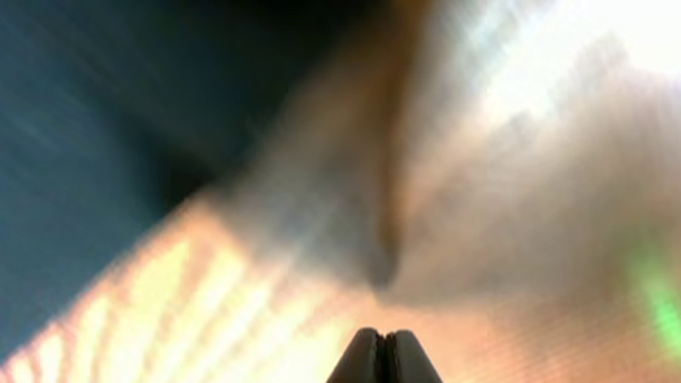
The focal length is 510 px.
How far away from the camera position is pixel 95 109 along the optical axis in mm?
74

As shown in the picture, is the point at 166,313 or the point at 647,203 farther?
the point at 166,313

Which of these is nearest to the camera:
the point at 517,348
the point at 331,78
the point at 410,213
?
the point at 331,78

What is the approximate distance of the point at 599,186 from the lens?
75mm

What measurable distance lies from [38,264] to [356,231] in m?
0.069

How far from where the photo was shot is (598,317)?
10.7cm

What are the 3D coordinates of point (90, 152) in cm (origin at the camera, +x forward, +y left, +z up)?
(8.1, 3.8, 0.6)

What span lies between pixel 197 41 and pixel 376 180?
33 mm

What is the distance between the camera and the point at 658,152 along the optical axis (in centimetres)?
6.8

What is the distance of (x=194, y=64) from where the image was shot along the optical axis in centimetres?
6.6

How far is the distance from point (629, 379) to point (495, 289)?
6.2 centimetres

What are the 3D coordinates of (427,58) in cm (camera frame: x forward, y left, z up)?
(6.1, -1.1, 1.6)

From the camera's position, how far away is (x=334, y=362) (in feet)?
0.453

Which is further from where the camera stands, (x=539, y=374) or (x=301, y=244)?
(x=539, y=374)

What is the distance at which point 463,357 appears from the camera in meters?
0.129

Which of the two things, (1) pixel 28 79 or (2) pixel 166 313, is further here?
(2) pixel 166 313

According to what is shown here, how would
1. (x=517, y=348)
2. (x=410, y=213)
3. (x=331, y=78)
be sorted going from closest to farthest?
(x=331, y=78)
(x=410, y=213)
(x=517, y=348)

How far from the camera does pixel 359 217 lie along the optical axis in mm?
87

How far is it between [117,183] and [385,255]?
0.048 metres

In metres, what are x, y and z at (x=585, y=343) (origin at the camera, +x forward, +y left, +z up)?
(0.117, -0.059, -0.036)

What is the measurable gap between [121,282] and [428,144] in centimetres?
7.7

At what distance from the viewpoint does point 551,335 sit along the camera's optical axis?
11.6 centimetres

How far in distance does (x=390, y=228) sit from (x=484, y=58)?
0.125 feet
